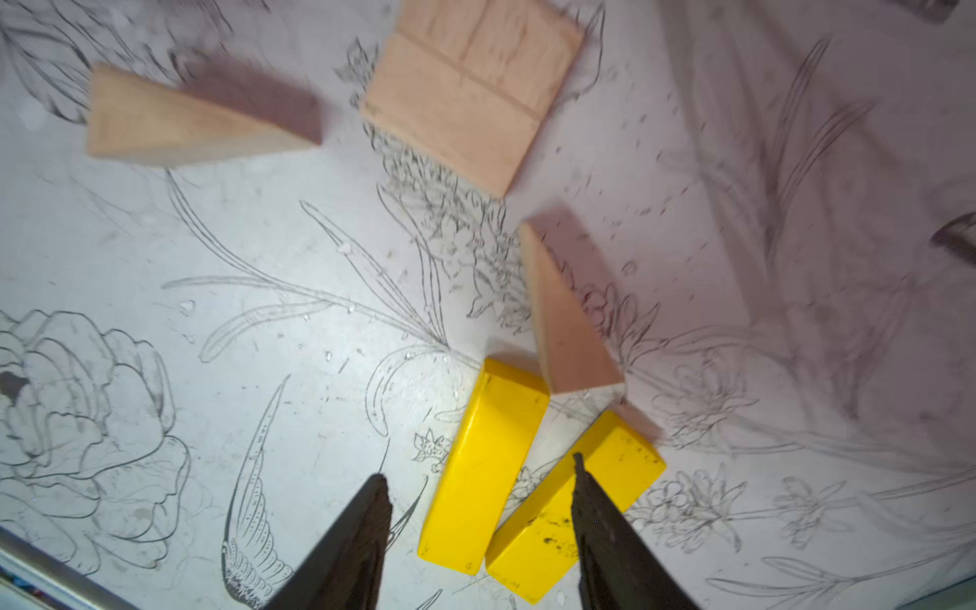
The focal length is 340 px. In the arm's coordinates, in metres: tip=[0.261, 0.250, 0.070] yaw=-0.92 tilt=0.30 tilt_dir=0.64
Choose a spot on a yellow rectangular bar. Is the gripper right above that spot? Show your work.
Yellow rectangular bar: pixel (510, 397)
Going straight down, the gripper lands at: (482, 408)
Offset right in the image: about 0.011 m
Offset up in the image: about 0.005 m
Image right, in the arm's axes = (cos(yaw), sin(yaw)) = (cos(-0.92), sin(-0.92)) = (0.606, -0.796)
Image up, in the arm's axes = (-sin(yaw), cos(yaw)) = (0.796, 0.606)
Move = offset right * image right + offset up * image up = 0.011 * (0.606, -0.796) + 0.005 * (0.796, 0.606) = (0.011, -0.006) m
Target = tip + move = (0.261, 0.250) + (0.011, -0.006) = (0.272, 0.244) m
Length of the move = sqrt(0.011^2 + (-0.006)^2) = 0.013 m
Lined up (within 0.02 m)? 0.013 < 0.02, so yes
